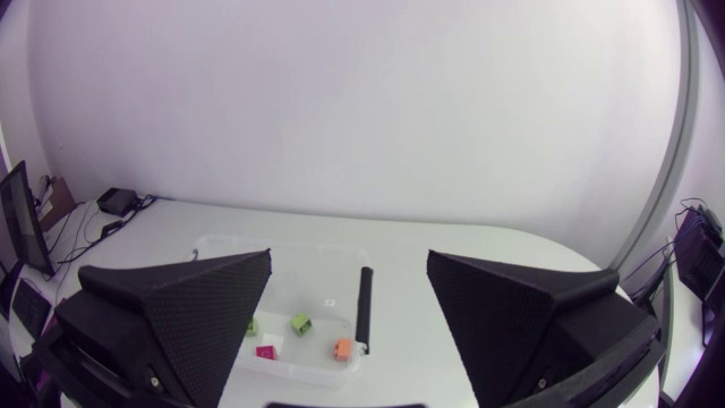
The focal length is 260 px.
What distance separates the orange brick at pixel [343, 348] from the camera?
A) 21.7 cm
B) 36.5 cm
B
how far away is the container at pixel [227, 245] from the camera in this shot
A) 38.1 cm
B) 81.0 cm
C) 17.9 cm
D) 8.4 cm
A
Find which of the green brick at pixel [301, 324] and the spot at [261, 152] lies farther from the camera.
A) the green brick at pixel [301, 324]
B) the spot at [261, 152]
B
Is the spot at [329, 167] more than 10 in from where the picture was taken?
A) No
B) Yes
B
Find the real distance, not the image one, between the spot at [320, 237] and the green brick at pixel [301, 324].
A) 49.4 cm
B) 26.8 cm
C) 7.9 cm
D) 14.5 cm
B
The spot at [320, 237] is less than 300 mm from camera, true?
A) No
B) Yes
A
